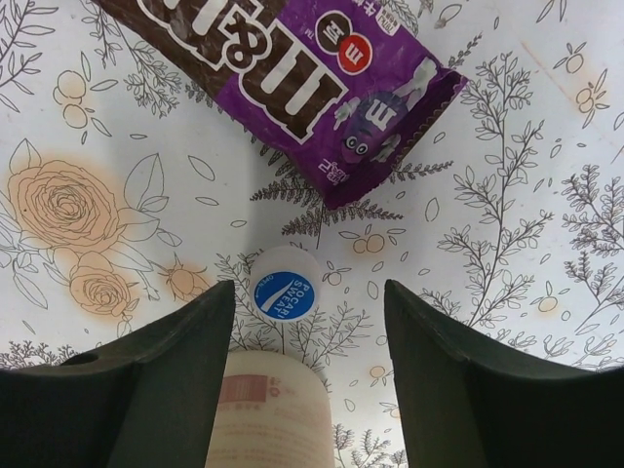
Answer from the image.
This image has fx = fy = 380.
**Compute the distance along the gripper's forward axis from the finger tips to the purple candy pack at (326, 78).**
1.2 inches

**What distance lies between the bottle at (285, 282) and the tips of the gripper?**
0.4 inches

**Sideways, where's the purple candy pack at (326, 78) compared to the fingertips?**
right 0.2 inches

